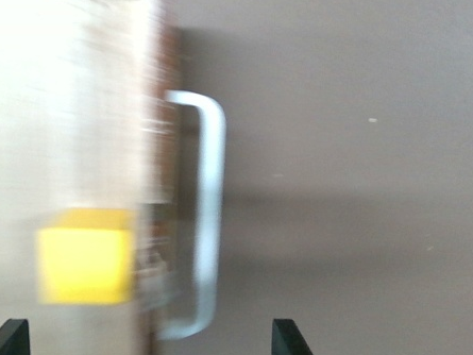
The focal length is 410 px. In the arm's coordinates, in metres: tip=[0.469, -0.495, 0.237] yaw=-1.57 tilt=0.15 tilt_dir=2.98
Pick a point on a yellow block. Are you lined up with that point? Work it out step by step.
Yellow block: pixel (85, 251)
Spot straight below the gripper: (173, 183)
Error right in the picture ~ -0.048 m
Error up in the picture ~ -0.001 m
Picture right, in the arm's axes = (cos(yaw), sin(yaw)) = (cos(-1.57), sin(-1.57)) = (0.001, -1.000)
Picture up, in the arm's axes = (-sin(yaw), cos(yaw)) = (1.000, 0.001)
Move = error right * picture right + error up * picture up = -0.048 * (0.001, -1.000) + (-0.001) * (1.000, 0.001) = (-0.001, 0.048) m
Goal = tip + move = (0.469, -0.495) + (-0.001, 0.048) = (0.468, -0.447) m
Distance to move = sqrt((-0.001)**2 + 0.048**2) = 0.048 m
Lined up (within 0.02 m)? 0.048 >= 0.02, so no
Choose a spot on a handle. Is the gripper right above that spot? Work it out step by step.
Handle: pixel (213, 123)
Spot straight below the gripper: (173, 183)
Error right in the picture ~ 0.040 m
Error up in the picture ~ 0.058 m
Picture right, in the arm's axes = (cos(yaw), sin(yaw)) = (cos(-1.57), sin(-1.57)) = (0.001, -1.000)
Picture up, in the arm's axes = (-sin(yaw), cos(yaw)) = (1.000, 0.001)
Move = error right * picture right + error up * picture up = 0.040 * (0.001, -1.000) + 0.058 * (1.000, 0.001) = (0.058, -0.040) m
Goal = tip + move = (0.469, -0.495) + (0.058, -0.040) = (0.527, -0.535) m
Distance to move = sqrt(0.058**2 + (-0.040)**2) = 0.070 m
Lined up (within 0.02 m)? 0.070 >= 0.02, so no
